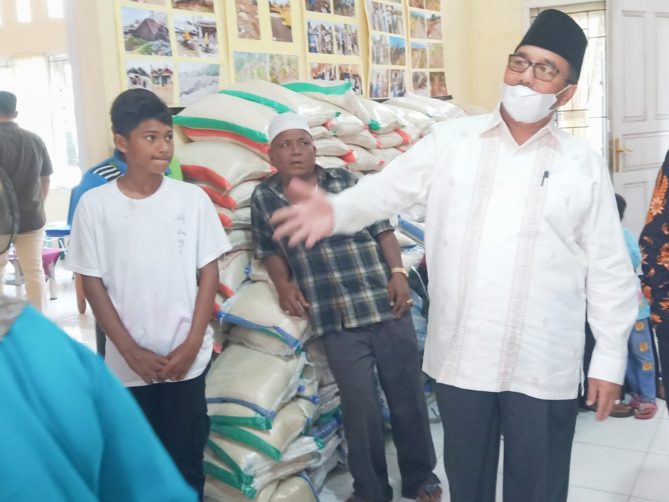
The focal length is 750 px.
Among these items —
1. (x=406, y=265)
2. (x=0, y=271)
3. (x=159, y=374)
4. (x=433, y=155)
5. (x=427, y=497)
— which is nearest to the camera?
(x=433, y=155)

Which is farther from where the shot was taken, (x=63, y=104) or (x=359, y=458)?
(x=63, y=104)

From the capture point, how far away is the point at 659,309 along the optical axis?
190 cm

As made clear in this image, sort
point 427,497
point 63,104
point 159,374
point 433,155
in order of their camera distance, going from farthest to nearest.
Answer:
point 63,104
point 427,497
point 159,374
point 433,155

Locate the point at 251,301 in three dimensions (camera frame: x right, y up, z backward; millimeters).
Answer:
(-293, -176, -2669)

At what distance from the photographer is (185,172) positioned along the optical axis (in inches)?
111

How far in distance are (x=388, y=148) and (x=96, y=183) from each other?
176 cm

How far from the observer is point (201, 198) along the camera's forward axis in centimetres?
231

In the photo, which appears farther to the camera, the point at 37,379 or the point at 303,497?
the point at 303,497

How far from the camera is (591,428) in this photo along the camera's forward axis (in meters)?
3.24

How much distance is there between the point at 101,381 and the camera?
73cm

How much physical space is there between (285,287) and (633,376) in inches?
69.5

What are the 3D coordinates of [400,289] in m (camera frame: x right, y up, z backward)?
(0.23, -0.13, -2.60)

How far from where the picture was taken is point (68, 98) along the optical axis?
8146 millimetres

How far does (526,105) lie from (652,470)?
5.88ft

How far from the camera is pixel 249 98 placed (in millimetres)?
2988

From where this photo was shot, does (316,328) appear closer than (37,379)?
No

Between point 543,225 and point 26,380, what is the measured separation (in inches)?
48.3

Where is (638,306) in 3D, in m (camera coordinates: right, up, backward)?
(0.69, -0.13, -1.68)

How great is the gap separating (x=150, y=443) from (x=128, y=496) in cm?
6

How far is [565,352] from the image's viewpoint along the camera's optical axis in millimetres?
1681

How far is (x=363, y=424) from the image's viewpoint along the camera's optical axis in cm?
256

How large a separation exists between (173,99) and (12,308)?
8.46ft
